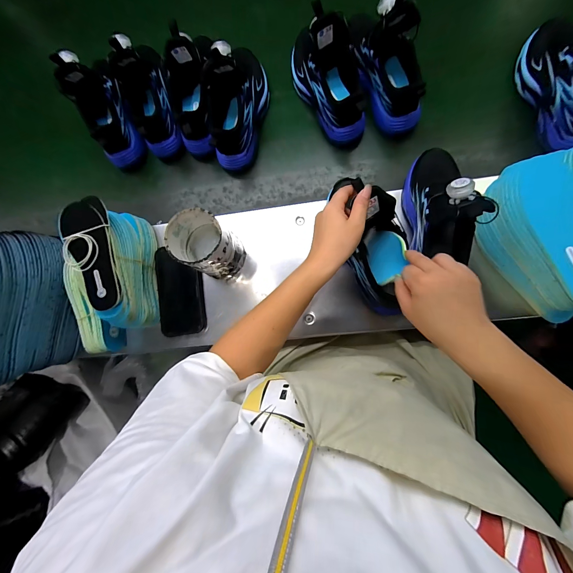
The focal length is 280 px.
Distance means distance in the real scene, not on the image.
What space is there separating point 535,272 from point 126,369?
0.77 metres

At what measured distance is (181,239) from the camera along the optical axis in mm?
428

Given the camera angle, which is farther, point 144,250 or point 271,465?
point 144,250

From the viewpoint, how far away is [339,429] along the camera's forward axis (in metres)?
0.21

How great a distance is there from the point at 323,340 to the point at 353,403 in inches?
10.57

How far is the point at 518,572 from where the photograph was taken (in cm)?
14.8

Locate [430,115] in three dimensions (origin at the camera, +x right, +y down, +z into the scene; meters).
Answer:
(0.274, -0.325, 0.523)

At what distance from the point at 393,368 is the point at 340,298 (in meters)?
0.14

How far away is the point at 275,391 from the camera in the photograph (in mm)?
236

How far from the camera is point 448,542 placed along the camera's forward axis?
160 mm

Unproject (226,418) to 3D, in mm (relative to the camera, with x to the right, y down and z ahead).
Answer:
(-46, 102, 213)

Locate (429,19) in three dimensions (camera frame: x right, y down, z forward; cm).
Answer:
(29.0, -54.1, 55.7)

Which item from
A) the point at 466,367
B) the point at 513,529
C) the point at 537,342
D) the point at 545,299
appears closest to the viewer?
the point at 513,529

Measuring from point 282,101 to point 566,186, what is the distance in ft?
1.57

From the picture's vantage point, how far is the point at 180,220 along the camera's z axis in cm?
40.4

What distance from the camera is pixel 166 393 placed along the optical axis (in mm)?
275

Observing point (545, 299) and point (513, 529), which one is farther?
point (545, 299)

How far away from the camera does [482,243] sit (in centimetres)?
43.7

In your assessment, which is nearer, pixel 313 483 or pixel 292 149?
pixel 313 483

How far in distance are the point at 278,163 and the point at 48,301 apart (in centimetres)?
46.6

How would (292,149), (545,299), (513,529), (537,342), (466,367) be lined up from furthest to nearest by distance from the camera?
(537,342), (292,149), (545,299), (466,367), (513,529)

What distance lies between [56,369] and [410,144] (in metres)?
0.93

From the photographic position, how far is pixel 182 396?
0.26 m
